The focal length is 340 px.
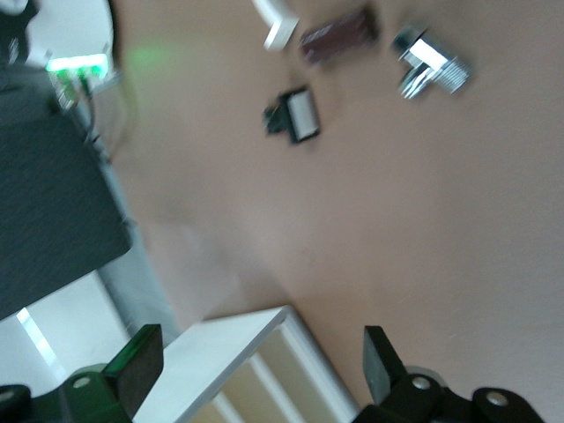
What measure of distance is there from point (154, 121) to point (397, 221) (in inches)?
15.84

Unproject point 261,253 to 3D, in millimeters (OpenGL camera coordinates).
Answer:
(-35, -56, -505)

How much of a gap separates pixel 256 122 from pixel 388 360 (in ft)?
1.074

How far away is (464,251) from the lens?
0.305 m

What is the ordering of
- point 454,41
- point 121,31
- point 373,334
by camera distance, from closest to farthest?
1. point 373,334
2. point 454,41
3. point 121,31

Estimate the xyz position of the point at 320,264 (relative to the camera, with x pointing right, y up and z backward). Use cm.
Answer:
(4.5, -6.3, -43.5)

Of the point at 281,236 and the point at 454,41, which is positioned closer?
the point at 454,41

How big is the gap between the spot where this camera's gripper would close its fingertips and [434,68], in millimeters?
217

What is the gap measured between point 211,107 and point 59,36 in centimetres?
23.4

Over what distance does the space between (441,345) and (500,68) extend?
278mm

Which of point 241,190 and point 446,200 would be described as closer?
point 446,200

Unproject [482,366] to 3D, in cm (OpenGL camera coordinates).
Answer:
(20.2, -15.4, -34.5)

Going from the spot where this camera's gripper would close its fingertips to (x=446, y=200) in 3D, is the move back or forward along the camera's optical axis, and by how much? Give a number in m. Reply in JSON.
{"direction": "forward", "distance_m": 0.131}

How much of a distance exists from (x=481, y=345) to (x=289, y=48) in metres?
0.347

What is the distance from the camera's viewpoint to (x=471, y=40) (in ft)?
0.772

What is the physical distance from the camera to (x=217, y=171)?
487mm

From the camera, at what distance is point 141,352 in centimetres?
12.8

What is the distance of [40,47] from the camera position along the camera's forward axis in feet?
1.466

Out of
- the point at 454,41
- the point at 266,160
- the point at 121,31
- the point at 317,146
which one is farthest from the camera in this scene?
the point at 121,31

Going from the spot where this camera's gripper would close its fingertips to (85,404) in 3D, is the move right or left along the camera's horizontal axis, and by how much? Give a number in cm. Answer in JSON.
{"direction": "left", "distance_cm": 4.4}

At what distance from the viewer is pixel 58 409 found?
0.098m

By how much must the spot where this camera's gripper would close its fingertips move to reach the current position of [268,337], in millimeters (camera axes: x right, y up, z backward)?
(-13, -111, -318)

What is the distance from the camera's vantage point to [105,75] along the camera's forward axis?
543 millimetres

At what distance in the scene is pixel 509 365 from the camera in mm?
325

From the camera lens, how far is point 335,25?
26.7 centimetres

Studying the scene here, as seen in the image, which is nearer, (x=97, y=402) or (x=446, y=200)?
(x=97, y=402)

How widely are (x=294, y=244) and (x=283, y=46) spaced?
0.236 metres
